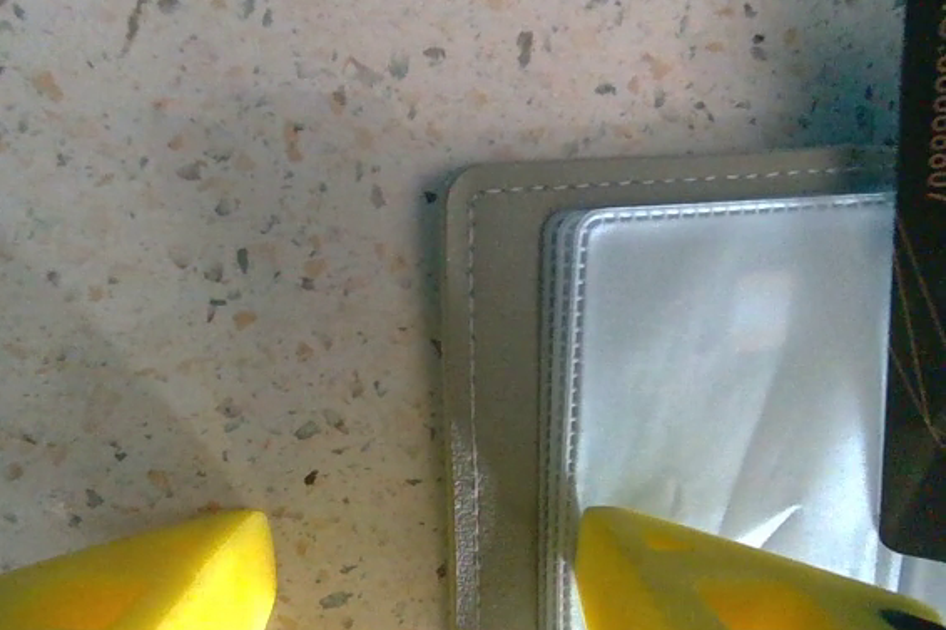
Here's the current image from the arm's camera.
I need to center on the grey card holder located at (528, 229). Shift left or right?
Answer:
right
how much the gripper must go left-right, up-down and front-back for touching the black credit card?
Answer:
7.0 centimetres to the right, 1.2 centimetres up, 0.6 centimetres forward
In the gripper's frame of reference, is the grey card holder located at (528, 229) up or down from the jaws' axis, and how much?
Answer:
4.2 centimetres up
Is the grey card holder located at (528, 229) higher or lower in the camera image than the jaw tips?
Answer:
higher
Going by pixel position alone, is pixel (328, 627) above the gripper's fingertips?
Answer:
no
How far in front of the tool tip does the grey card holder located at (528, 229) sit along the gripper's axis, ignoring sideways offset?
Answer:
1.3 centimetres
